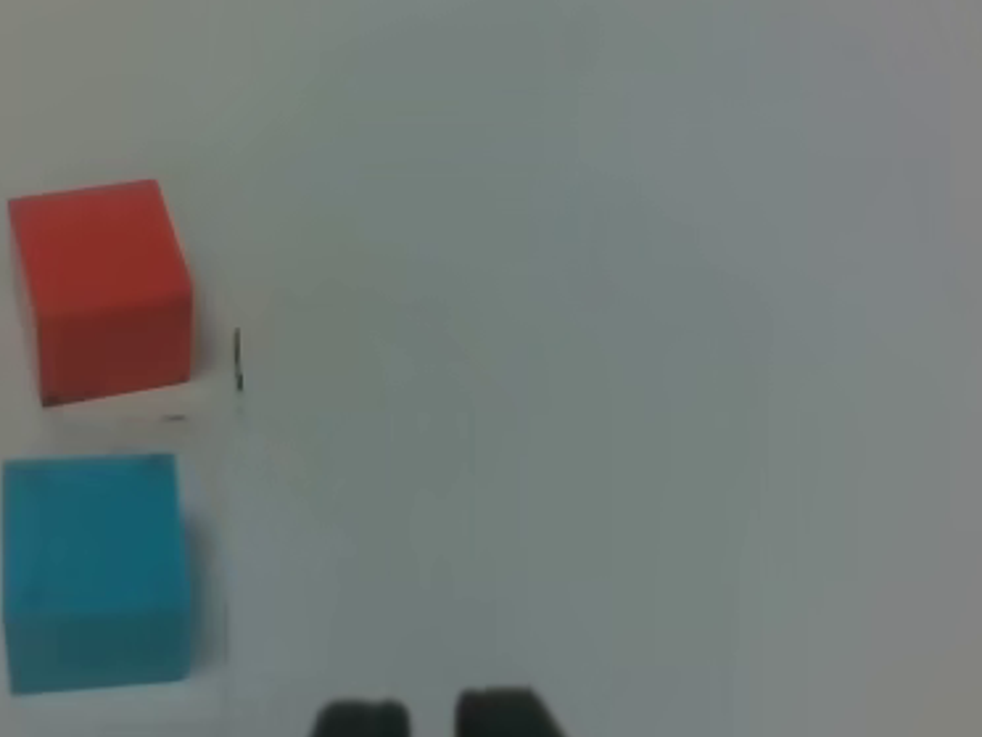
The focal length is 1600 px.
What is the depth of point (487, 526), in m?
0.422
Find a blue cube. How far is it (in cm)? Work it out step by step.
Position in the image: (98, 595)
Endpoints: (92, 457), (101, 684)
Apparent span = √((101 - 92)² + (684 - 457)²) = 227 px
Actual span ≈ 5.3 cm
Distance from the camera = focal length × actual span / apparent span = 1600 × 5.3 / 227 = 37.4 cm
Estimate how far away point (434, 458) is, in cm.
43.3
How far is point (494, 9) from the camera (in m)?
0.552
